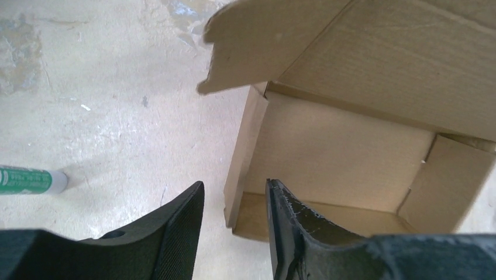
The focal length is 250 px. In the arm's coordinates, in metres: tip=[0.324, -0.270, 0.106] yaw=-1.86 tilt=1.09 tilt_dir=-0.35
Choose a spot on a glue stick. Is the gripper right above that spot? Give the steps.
Glue stick: pixel (23, 181)
Going straight down, the gripper lands at: (237, 184)
Gap right in the image ≈ -0.143 m
Gap up in the image ≈ 0.002 m
Image right, in the arm's axes = (cos(yaw), sin(yaw)) = (cos(-1.86), sin(-1.86)) = (-0.285, -0.958)
Image up, in the arm's axes = (-sin(yaw), cos(yaw)) = (0.958, -0.285)
Move = gap right × image right + gap up × image up = -0.143 × (-0.285, -0.958) + 0.002 × (0.958, -0.285) = (0.043, 0.136) m
New position = tip + move = (0.324, -0.270) + (0.043, 0.136) = (0.367, -0.134) m
Length of the move = √(0.043² + 0.136²) = 0.143 m
Lined up (within 0.02 m)? 0.143 ≥ 0.02, so no
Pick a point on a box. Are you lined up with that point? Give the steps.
Box: pixel (367, 128)
Going straight down, the gripper lands at: (237, 184)
Gap right in the image ≈ 0.115 m
Gap up in the image ≈ 0.052 m
Image right, in the arm's axes = (cos(yaw), sin(yaw)) = (cos(-1.86), sin(-1.86)) = (-0.285, -0.958)
Image up, in the arm's axes = (-sin(yaw), cos(yaw)) = (0.958, -0.285)
Move = gap right × image right + gap up × image up = 0.115 × (-0.285, -0.958) + 0.052 × (0.958, -0.285) = (0.017, -0.125) m
New position = tip + move = (0.324, -0.270) + (0.017, -0.125) = (0.341, -0.395) m
Length of the move = √(0.017² + (-0.125)²) = 0.126 m
Lined up (within 0.02 m)? 0.126 ≥ 0.02, so no
